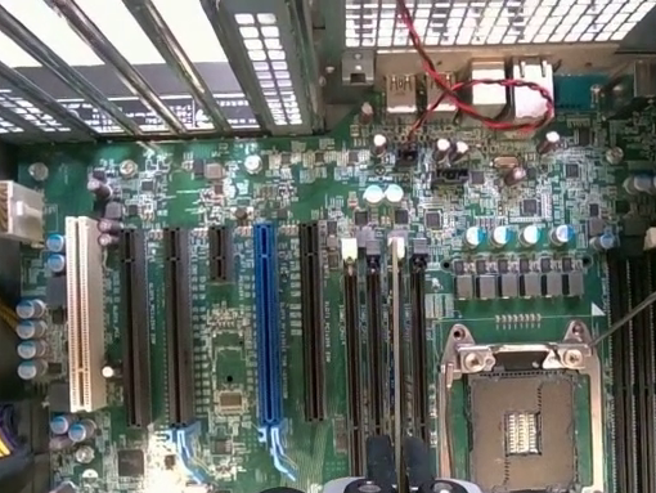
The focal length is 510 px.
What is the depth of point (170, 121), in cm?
22.1
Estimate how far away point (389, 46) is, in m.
0.202
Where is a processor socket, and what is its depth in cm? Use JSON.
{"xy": [522, 427], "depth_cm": 23.6}
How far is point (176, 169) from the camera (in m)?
0.237
